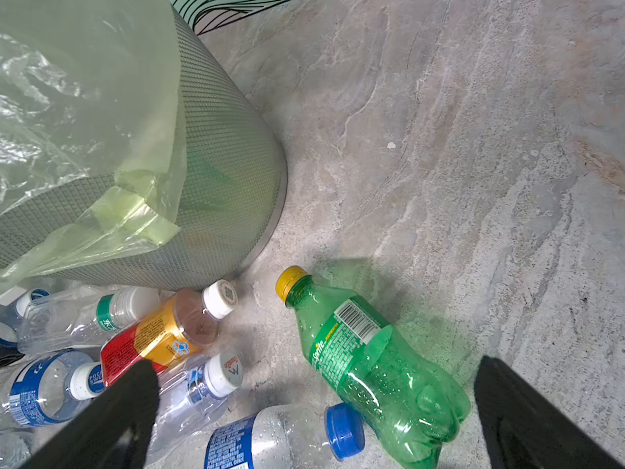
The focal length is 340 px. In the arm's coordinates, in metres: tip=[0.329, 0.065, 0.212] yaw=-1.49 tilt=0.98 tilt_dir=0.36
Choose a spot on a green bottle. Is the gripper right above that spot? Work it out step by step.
Green bottle: at (378, 373)
Spot straight below the gripper: (402, 374)
Gap right in the picture ~ -0.015 m
Gap up in the picture ~ 0.000 m
Picture right, in the arm's axes = (cos(yaw), sin(yaw)) = (cos(-1.49), sin(-1.49)) = (0.081, -0.997)
Picture up, in the arm's axes = (-sin(yaw), cos(yaw)) = (0.997, 0.081)
Move = gap right * picture right + gap up * picture up = -0.015 * (0.081, -0.997) + 0.000 * (0.997, 0.081) = (-0.001, 0.015) m
Goal = tip + move = (0.329, 0.065) + (-0.001, 0.015) = (0.328, 0.080) m
Distance to move = sqrt((-0.001)**2 + 0.015**2) = 0.015 m
Lined up (within 0.02 m)? 0.015 < 0.02, so yes
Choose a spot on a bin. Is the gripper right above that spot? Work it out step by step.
Bin: at (225, 156)
Spot straight below the gripper: (402, 374)
Gap right in the picture ~ -0.116 m
Gap up in the picture ~ 0.146 m
Picture right, in the arm's axes = (cos(yaw), sin(yaw)) = (cos(-1.49), sin(-1.49)) = (0.081, -0.997)
Picture up, in the arm's axes = (-sin(yaw), cos(yaw)) = (0.997, 0.081)
Move = gap right * picture right + gap up * picture up = -0.116 * (0.081, -0.997) + 0.146 * (0.997, 0.081) = (0.136, 0.127) m
Goal = tip + move = (0.329, 0.065) + (0.136, 0.127) = (0.465, 0.192) m
Distance to move = sqrt(0.136**2 + 0.127**2) = 0.186 m
Lined up (within 0.02 m)? 0.186 >= 0.02, so no
